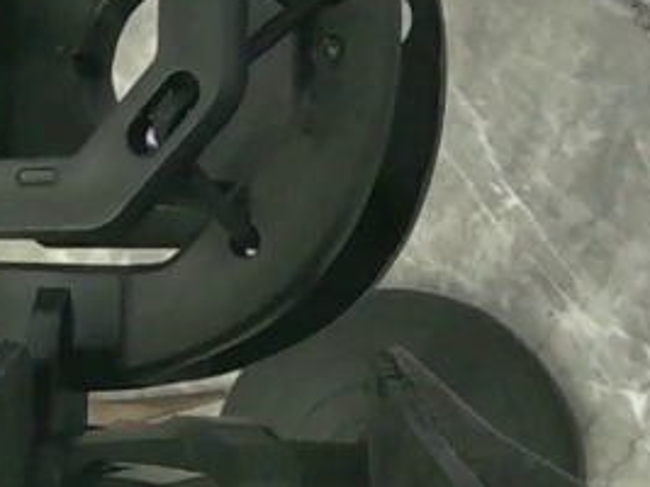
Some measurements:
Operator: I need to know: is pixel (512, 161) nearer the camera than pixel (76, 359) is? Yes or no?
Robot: No
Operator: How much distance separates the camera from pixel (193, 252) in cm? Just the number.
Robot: 13.5
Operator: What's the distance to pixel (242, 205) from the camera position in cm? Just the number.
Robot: 13.5
